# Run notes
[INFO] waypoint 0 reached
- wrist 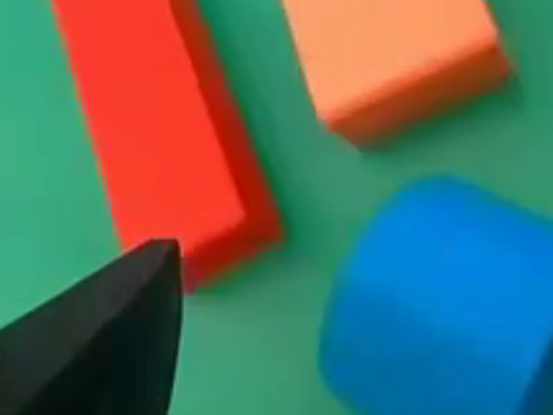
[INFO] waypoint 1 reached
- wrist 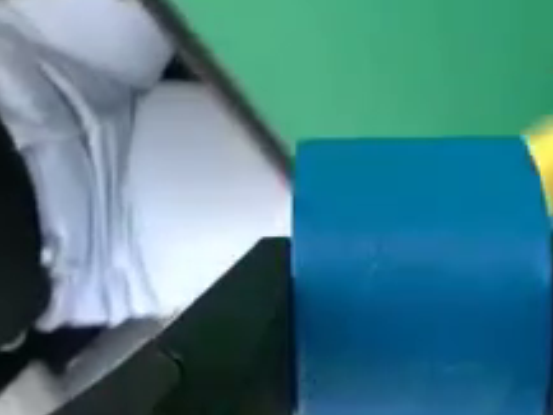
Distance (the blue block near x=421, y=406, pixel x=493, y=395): 8 millimetres
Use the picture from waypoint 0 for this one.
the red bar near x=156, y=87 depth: 158 millimetres
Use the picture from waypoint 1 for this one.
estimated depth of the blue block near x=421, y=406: 93 millimetres
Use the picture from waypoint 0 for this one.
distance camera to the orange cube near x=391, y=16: 138 millimetres
